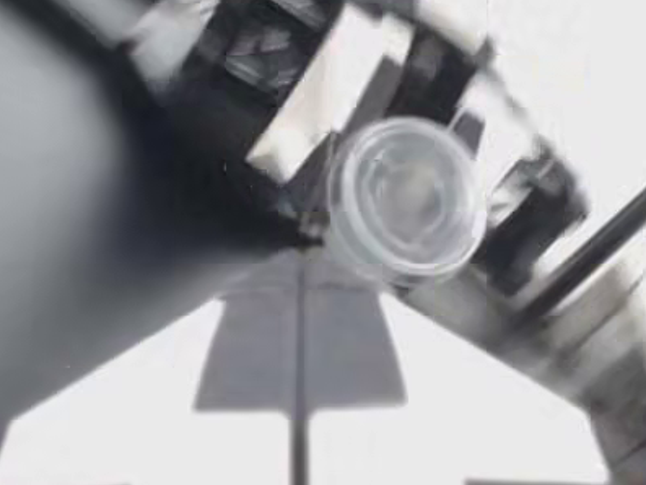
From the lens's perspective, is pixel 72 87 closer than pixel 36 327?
No

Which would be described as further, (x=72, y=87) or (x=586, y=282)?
(x=586, y=282)

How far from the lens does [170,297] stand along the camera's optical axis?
526mm

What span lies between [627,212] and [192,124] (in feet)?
1.264

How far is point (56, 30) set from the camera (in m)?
0.652

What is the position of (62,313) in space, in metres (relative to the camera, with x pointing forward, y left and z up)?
(0.458, 0.115, -0.031)

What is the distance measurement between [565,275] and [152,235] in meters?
0.430

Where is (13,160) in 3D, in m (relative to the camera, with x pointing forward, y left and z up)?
(0.517, 0.154, 0.041)

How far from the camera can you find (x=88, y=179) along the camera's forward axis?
552 millimetres

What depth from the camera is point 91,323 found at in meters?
0.468

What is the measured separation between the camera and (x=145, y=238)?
549mm

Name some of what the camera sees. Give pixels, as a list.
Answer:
- cup (409, 192)

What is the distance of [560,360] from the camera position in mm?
847

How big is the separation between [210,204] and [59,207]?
12.8 cm

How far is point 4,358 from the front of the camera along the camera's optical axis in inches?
16.26

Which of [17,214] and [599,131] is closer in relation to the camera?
[17,214]

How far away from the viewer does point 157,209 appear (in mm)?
579

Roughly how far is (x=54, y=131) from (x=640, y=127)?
1.915 feet
